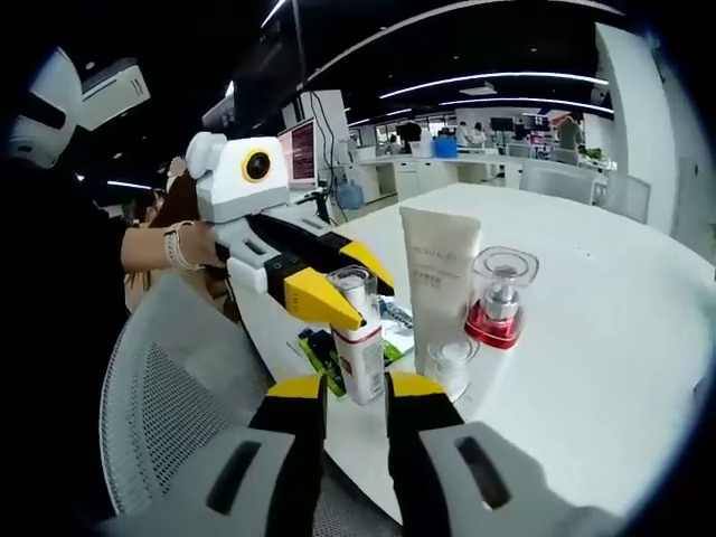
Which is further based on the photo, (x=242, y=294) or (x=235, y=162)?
(x=242, y=294)

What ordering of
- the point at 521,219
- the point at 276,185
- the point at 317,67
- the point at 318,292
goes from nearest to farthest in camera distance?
1. the point at 318,292
2. the point at 276,185
3. the point at 521,219
4. the point at 317,67

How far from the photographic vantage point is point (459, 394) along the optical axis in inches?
5.15

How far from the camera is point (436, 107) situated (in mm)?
4681

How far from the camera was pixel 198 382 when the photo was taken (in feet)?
0.682

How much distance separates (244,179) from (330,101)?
507.8 cm

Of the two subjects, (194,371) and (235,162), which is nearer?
(235,162)

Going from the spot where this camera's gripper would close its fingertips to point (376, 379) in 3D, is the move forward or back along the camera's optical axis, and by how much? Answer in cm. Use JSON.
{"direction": "forward", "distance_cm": 3.7}

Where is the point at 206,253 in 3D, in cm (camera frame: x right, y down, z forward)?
(-15.0, -1.5, 20.4)

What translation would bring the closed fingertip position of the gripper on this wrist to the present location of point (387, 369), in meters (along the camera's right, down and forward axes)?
(0.026, 0.062, 0.126)

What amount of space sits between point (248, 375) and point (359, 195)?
3728 millimetres

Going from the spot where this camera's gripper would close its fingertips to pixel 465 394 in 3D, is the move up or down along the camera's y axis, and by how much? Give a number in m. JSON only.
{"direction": "down", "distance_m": 0.043}

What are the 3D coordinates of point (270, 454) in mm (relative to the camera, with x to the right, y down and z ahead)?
(-23, 51, 46)

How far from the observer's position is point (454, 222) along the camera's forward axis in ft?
0.417

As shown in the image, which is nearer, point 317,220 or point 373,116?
point 317,220

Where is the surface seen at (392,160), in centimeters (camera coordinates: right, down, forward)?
(50.0, -147.6, 296.9)

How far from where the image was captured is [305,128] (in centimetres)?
65.6

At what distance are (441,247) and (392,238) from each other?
458 millimetres

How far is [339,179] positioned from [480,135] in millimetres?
3333

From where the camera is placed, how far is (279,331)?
35.3cm

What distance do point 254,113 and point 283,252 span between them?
2.768 feet

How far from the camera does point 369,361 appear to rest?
154 millimetres

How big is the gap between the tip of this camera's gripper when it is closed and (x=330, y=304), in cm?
4.3

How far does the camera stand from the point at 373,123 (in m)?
5.220

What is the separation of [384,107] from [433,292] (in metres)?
6.382

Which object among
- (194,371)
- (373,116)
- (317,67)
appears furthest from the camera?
(373,116)

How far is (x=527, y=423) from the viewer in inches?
5.67
